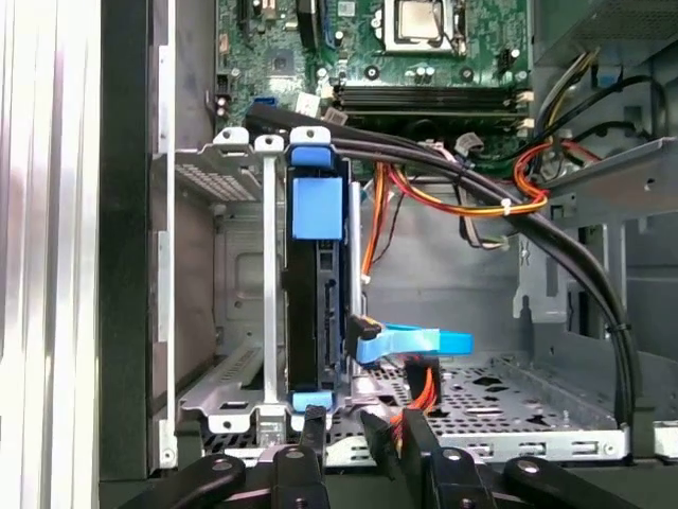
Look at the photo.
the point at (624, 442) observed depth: 17 cm
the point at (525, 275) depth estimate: 28 cm
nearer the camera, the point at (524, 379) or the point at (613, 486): The point at (613, 486)
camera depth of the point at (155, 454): 17 cm
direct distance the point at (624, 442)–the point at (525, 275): 13 cm
